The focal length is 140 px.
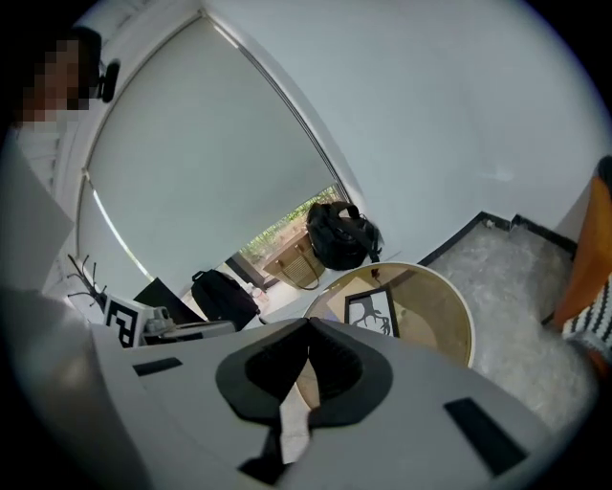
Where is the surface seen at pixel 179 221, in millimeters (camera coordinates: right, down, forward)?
(-908, -171, 808)

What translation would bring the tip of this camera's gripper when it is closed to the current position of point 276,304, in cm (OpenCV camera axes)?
(-22.0, 36.3, 86.1)

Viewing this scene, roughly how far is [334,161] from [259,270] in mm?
1031

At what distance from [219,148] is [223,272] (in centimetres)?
86.4

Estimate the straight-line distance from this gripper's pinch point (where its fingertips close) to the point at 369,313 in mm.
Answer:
380

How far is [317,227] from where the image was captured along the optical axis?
651mm

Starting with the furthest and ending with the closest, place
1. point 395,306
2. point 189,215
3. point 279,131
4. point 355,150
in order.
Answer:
point 189,215 > point 279,131 > point 355,150 > point 395,306

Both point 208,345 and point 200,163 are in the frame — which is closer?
point 208,345

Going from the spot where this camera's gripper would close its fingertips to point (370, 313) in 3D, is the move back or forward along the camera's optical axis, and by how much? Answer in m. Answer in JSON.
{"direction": "forward", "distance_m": 0.289}

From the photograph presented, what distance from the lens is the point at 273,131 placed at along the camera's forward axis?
0.681 meters

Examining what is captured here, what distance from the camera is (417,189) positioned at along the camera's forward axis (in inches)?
26.13

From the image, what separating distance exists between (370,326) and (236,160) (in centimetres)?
100.8

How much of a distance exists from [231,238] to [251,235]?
0.144 m

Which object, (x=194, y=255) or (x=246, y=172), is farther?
(x=194, y=255)

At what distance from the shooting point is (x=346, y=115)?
49.8cm

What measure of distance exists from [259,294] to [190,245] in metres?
0.627

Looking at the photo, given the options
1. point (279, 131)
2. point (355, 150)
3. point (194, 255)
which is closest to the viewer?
point (355, 150)

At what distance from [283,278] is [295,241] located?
0.839 ft

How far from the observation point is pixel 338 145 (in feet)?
1.830

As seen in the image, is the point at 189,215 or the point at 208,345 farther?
the point at 189,215

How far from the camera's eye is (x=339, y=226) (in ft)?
2.050

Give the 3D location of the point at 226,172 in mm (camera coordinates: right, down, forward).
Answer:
(-493, -436, 739)

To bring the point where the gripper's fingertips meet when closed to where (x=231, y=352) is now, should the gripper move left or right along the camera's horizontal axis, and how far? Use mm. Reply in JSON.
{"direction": "left", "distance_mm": 31}

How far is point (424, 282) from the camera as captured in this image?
447 mm

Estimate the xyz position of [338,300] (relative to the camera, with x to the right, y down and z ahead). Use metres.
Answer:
(0.114, 0.205, 0.525)

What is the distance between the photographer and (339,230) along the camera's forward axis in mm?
622

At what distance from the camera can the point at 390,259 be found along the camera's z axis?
2.749 ft
